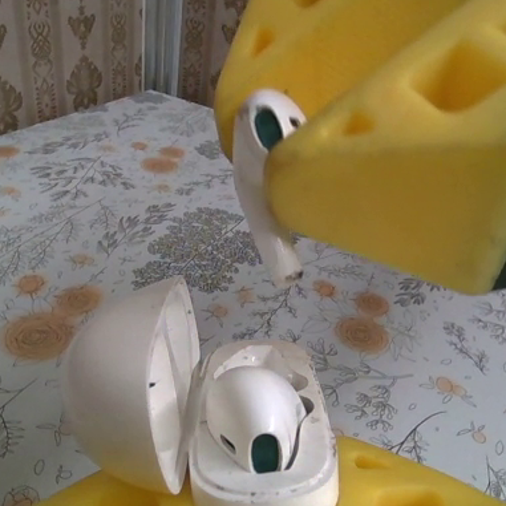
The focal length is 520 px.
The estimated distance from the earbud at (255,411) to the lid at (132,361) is 17 mm.
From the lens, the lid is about 64 mm away.
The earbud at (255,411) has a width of 13 mm.
